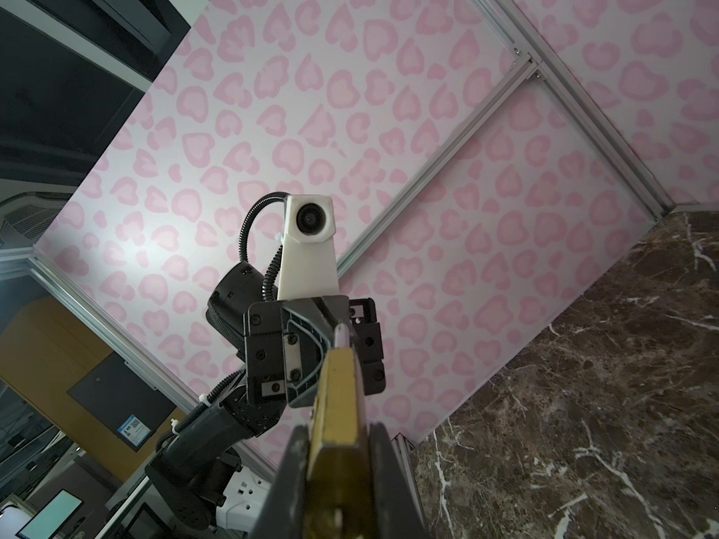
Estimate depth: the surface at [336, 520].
2.4 inches
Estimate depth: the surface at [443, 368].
29.3 inches
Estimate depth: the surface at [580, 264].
28.2 inches
